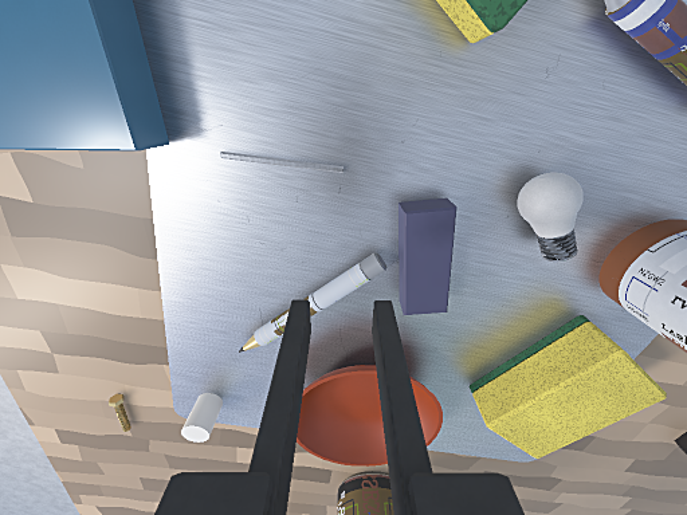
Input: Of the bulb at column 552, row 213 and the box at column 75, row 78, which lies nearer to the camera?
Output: The nearer one is the box.
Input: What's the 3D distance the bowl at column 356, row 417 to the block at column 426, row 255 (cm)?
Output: Around 17.0 centimeters.
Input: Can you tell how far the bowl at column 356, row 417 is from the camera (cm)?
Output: Looks like 24.7 centimeters.
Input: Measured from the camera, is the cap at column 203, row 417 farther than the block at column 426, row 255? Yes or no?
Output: Yes
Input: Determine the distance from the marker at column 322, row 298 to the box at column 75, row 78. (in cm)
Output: approx 14.9 centimeters
